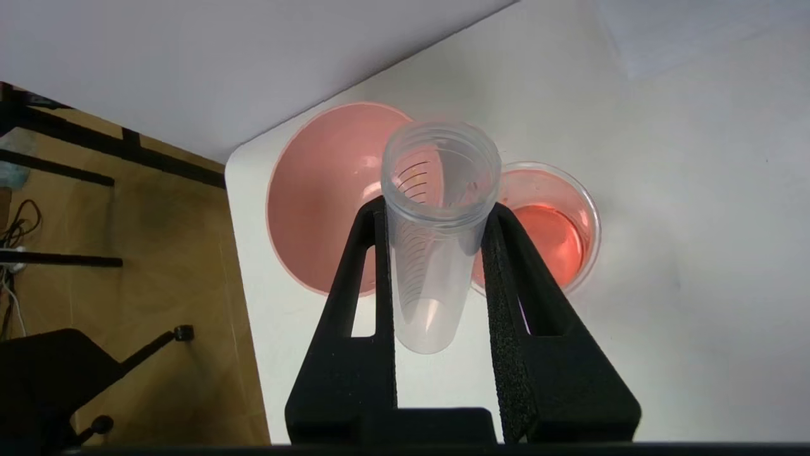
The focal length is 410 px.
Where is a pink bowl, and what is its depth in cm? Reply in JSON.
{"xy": [324, 179], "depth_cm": 36.6}
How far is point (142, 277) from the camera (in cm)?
155.6
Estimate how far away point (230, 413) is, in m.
1.309
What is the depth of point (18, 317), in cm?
183.4
